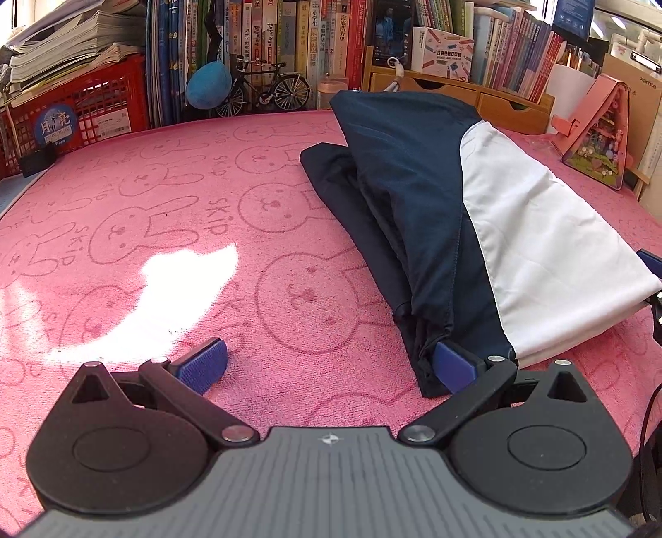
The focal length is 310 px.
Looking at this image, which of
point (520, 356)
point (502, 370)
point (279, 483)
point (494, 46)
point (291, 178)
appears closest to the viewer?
point (279, 483)

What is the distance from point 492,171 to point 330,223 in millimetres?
127

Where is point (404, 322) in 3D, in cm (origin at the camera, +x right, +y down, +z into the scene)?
(3.9, 2.8, 15.7)

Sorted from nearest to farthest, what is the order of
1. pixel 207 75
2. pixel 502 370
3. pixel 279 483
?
pixel 279 483, pixel 502 370, pixel 207 75

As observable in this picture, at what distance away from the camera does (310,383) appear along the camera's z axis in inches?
5.64

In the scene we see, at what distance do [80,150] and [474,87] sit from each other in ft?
2.39

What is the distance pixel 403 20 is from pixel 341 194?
0.45 meters

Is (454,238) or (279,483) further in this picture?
(454,238)

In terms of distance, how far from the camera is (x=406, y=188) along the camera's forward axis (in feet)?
0.57

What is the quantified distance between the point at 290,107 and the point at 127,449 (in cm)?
53.2

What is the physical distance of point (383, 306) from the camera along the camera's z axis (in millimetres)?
180

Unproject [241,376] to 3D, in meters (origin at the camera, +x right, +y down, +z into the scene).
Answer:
(-0.044, 0.053, 0.142)

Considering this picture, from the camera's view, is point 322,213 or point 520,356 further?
point 322,213

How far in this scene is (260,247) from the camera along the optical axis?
211mm

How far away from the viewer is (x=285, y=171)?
29.7cm

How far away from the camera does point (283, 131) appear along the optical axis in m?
0.39

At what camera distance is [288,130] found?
1.291ft

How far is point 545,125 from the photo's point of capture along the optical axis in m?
0.56

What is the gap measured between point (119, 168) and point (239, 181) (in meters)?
0.18

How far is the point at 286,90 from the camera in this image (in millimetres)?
454

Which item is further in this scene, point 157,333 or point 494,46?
point 494,46

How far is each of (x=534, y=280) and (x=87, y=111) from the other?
59.2 centimetres

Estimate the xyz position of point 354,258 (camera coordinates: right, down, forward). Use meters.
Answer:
(0.016, -0.007, 0.210)
